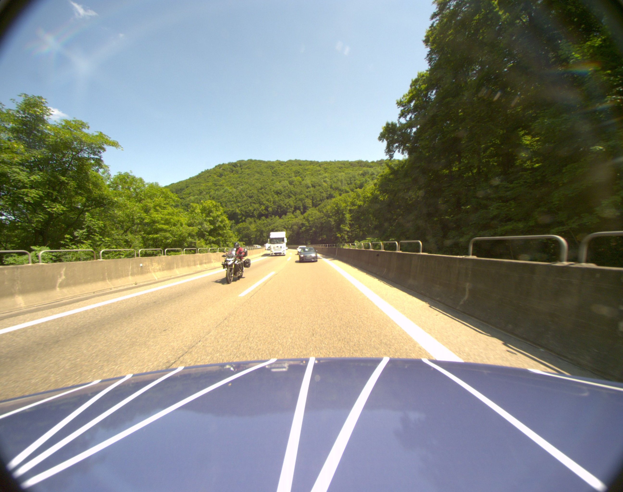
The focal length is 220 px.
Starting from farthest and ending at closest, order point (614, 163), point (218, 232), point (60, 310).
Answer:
point (218, 232)
point (614, 163)
point (60, 310)

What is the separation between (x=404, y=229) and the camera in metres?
34.6

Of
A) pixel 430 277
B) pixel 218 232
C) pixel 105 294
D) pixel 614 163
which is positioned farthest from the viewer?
pixel 218 232

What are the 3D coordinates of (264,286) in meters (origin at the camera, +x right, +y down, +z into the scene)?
(-2.01, 1.60, 9.10)

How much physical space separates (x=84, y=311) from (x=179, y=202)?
21798mm

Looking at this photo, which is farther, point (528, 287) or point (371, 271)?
point (371, 271)

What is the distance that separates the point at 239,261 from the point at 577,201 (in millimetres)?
20279

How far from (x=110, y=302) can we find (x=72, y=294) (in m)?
1.45

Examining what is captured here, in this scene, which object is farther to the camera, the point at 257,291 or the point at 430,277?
the point at 257,291

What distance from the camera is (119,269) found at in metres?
9.13

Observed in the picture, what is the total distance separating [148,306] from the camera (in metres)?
6.50

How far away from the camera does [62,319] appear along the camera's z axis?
547 cm

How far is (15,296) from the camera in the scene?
587 centimetres

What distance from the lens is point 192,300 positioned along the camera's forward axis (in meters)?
7.14

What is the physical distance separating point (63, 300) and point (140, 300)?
2188 mm

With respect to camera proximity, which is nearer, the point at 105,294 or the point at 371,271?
the point at 105,294

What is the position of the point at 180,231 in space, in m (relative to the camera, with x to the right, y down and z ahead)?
(-13.48, -1.68, 22.38)

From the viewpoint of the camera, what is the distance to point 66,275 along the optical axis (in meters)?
7.16

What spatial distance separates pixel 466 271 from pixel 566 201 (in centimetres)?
1254

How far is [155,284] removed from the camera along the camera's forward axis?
1075 cm

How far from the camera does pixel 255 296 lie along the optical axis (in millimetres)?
7325

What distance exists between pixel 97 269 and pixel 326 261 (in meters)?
15.7

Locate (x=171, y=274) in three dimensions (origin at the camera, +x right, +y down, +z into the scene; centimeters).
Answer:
(-799, 146, 1238)
